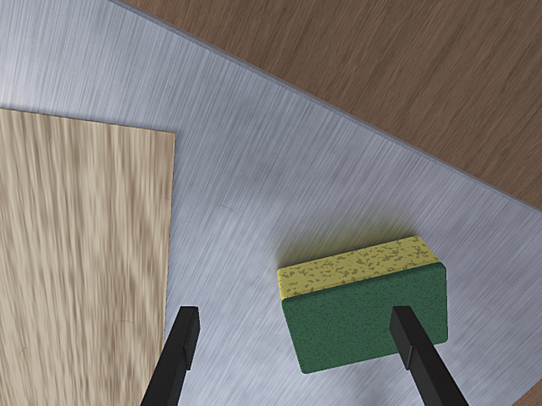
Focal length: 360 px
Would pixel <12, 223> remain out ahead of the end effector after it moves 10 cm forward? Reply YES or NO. NO
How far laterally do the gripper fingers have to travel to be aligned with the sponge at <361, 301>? Right by 4.5 cm
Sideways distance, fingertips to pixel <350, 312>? Right by 3.9 cm
